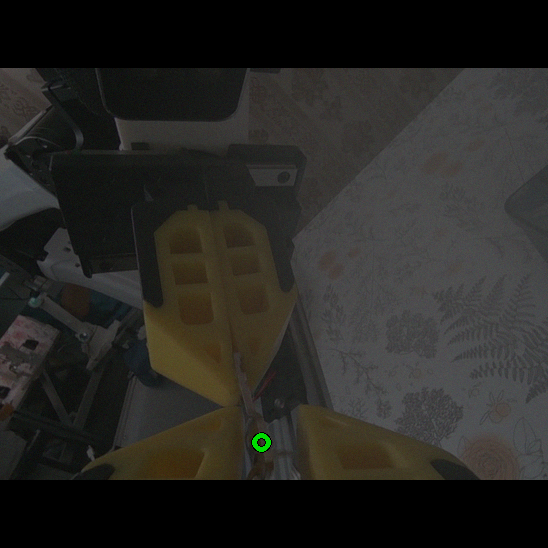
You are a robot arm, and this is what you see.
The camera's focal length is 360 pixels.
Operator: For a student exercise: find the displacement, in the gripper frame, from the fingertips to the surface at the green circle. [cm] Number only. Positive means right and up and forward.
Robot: -0.2, +0.0, -0.6
